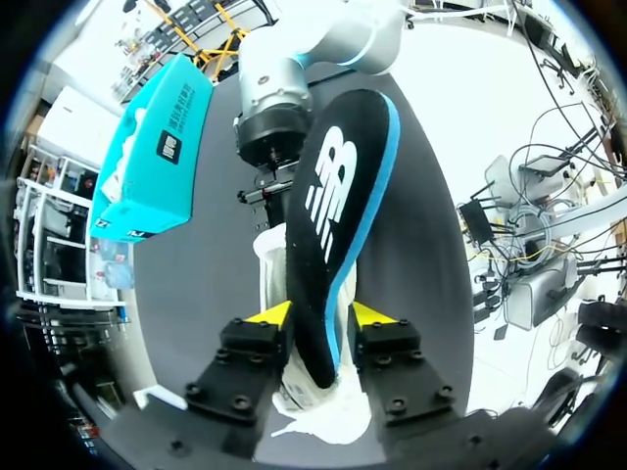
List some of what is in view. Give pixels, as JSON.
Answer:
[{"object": "black-and-blue insole", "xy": [338, 196]}]

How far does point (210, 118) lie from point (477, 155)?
52.87 inches

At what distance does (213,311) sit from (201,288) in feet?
0.150

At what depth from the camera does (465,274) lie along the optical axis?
0.203 metres

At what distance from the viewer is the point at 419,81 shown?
3.583 ft

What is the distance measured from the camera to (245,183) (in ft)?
1.011

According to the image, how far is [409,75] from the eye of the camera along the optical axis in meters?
1.120

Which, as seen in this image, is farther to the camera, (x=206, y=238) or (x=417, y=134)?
(x=206, y=238)

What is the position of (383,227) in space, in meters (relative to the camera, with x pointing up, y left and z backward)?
(0.004, -0.079, -0.242)

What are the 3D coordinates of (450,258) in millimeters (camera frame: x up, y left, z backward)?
(-35, -160, -213)

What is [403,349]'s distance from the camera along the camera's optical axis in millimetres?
71

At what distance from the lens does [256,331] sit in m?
0.078

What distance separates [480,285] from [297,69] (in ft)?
3.240

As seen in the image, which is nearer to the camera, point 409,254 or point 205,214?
point 409,254

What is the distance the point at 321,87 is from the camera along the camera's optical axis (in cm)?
30.8

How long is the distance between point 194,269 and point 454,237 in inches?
15.77

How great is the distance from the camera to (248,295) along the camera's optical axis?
0.274 m

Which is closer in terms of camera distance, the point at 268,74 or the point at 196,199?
the point at 268,74
